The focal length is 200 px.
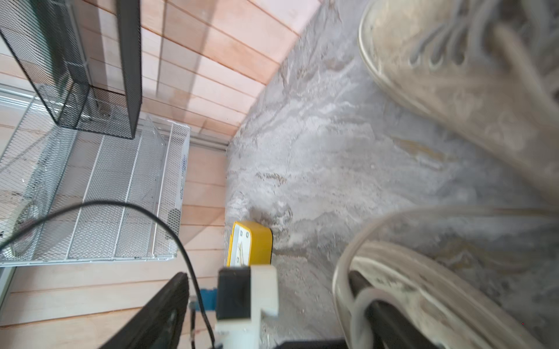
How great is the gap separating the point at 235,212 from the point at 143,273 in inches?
10.14

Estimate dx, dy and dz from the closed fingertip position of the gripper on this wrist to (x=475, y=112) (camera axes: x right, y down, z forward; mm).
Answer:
(111, -81, 9)

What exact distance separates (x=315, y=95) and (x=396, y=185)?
179 millimetres

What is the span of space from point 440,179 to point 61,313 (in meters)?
0.66

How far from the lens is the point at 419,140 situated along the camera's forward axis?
6.73 inches

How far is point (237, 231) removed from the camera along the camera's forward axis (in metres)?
0.41

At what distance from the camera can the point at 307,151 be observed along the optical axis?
303 millimetres

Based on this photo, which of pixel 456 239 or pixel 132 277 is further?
pixel 132 277

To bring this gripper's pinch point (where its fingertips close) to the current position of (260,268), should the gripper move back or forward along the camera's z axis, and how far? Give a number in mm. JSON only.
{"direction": "forward", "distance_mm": 59}

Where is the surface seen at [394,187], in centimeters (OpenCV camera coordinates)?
(11.9, 1.3, 18.4)

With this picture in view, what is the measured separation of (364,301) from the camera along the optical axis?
77mm

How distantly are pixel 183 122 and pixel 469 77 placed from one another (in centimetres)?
64.0

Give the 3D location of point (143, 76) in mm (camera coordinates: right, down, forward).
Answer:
(-299, -215, 469)

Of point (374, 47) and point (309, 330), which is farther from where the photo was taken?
point (309, 330)

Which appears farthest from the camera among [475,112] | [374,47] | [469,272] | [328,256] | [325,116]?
[325,116]

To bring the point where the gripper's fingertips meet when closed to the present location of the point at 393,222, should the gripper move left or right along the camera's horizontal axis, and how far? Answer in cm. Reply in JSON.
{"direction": "right", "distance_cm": 11.5}

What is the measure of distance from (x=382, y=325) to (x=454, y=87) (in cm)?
12.8

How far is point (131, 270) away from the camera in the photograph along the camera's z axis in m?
0.47

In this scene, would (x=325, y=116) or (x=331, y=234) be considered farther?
(x=325, y=116)

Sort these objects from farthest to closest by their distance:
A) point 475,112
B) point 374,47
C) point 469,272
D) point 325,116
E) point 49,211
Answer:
point 49,211 → point 325,116 → point 374,47 → point 469,272 → point 475,112

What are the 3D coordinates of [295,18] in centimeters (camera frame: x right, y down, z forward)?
(5.3, -27.9, 38.0)

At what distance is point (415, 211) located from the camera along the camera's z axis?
16.5cm

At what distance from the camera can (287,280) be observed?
0.30m

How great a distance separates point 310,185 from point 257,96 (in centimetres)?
33.9

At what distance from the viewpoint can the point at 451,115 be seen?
11.9cm

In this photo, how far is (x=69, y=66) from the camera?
376mm

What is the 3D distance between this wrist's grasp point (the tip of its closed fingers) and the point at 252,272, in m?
0.06
